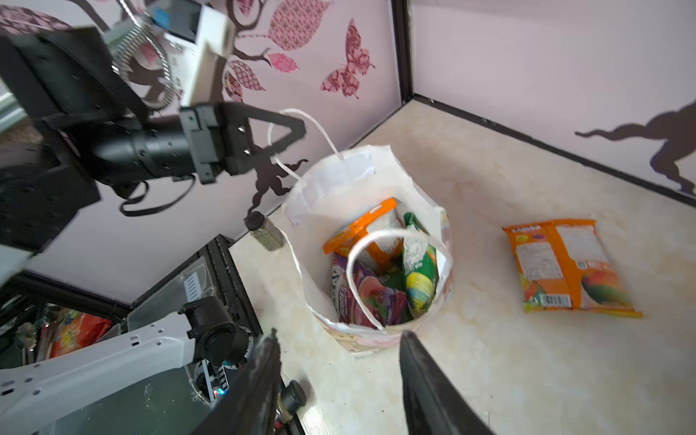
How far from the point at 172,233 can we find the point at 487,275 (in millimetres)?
722

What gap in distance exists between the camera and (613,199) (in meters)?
0.443

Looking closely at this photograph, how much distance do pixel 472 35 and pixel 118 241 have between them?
3.084 feet

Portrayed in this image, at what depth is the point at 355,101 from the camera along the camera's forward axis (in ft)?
2.426

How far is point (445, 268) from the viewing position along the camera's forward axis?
23.6 cm

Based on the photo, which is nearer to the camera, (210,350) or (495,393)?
(495,393)

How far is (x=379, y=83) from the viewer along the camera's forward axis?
0.758m

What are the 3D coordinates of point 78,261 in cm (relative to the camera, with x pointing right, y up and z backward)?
(-57.3, -11.5, -54.1)

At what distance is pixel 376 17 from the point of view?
64.5 centimetres

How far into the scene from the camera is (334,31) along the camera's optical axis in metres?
0.601

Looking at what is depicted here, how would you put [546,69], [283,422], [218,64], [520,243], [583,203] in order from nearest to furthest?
[218,64] → [283,422] → [520,243] → [583,203] → [546,69]

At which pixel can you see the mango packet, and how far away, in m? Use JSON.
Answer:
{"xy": [568, 264], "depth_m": 0.374}

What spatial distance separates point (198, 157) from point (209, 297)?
0.298 meters

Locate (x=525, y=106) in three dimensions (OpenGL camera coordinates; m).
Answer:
(0.436, 0.217, -0.566)

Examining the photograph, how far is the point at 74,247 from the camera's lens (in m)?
0.524

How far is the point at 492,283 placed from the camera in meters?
0.425

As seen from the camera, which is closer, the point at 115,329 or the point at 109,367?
the point at 109,367

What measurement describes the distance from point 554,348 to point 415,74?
0.718 metres
